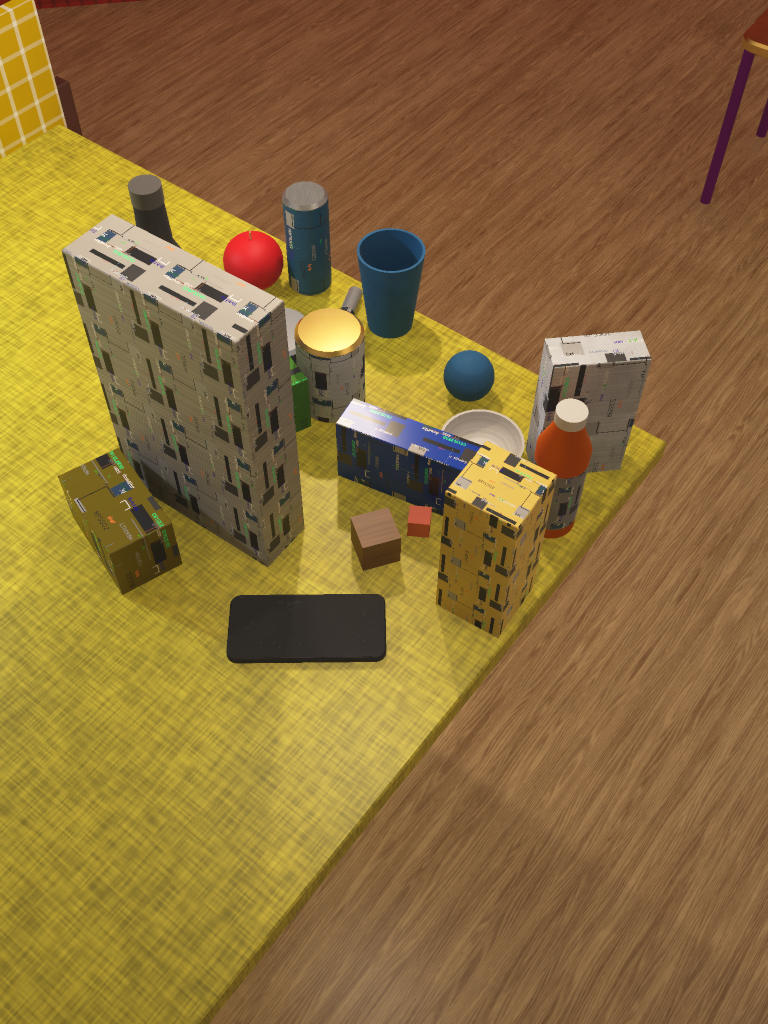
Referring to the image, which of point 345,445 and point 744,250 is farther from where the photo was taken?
point 744,250

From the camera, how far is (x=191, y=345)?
2.809 feet

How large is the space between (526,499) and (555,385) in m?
0.178

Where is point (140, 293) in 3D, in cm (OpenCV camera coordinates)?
(-19.6, -17.6, 84.9)

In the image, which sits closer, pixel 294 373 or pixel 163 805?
pixel 163 805

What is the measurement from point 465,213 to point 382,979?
76.21 inches

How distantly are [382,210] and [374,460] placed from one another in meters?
1.902

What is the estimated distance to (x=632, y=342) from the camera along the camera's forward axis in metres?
1.020

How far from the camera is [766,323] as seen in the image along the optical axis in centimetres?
257.4

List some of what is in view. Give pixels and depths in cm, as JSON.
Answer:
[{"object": "ball", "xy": [469, 375], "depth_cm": 115.5}, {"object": "can", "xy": [307, 237], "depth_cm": 122.9}]

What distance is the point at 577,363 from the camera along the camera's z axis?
100.3cm

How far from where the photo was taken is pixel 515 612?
102.8 centimetres

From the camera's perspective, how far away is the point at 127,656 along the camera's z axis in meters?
0.999

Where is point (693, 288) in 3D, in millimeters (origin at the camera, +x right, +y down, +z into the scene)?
(776, -560, 2649)

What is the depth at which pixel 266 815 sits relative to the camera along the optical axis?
90.7 centimetres

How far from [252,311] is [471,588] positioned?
0.327 meters

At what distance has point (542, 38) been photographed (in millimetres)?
3361

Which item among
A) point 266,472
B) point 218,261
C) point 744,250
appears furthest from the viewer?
point 744,250
